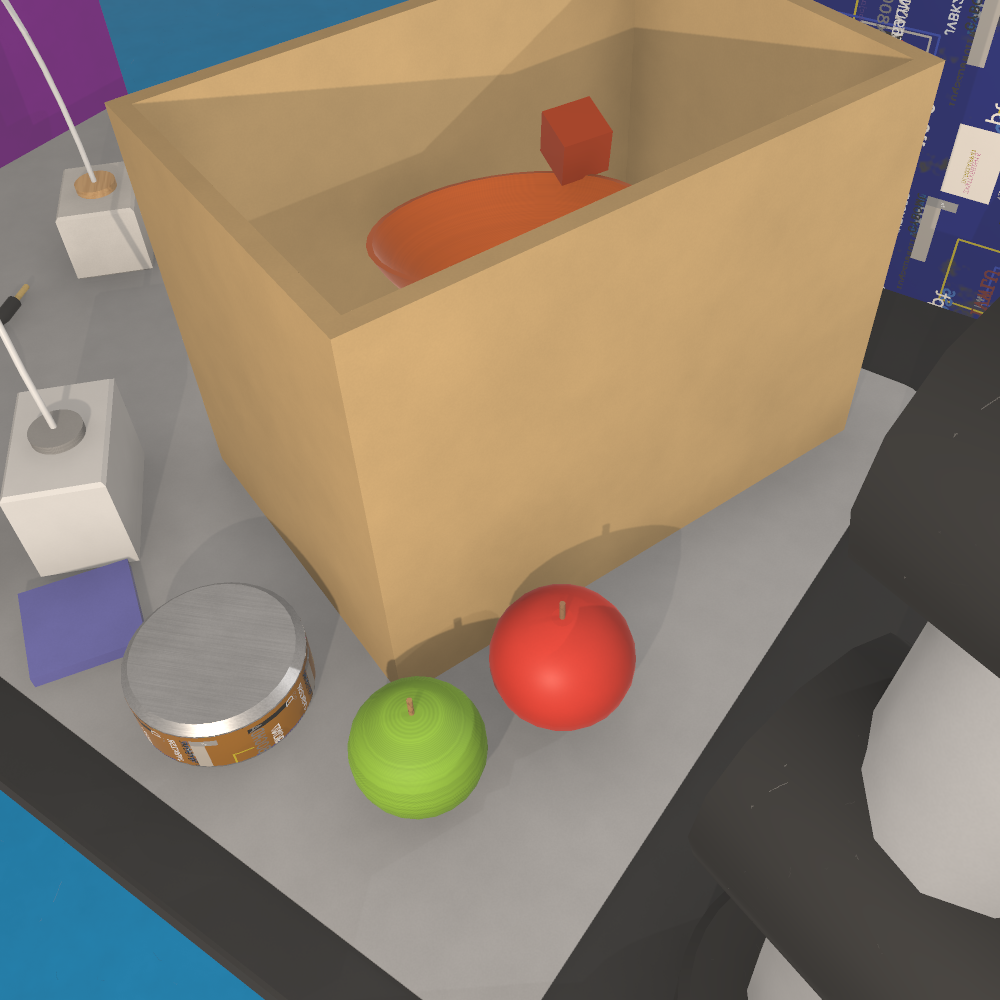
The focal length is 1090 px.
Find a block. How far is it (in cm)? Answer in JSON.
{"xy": [575, 140], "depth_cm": 53.9}
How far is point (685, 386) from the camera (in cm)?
49.9
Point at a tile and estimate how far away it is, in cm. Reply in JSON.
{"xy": [79, 621], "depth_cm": 54.7}
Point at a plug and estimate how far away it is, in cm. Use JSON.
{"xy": [12, 305], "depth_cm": 72.4}
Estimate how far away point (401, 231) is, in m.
0.55
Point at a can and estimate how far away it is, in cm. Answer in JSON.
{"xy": [219, 674], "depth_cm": 49.0}
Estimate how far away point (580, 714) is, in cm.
46.9
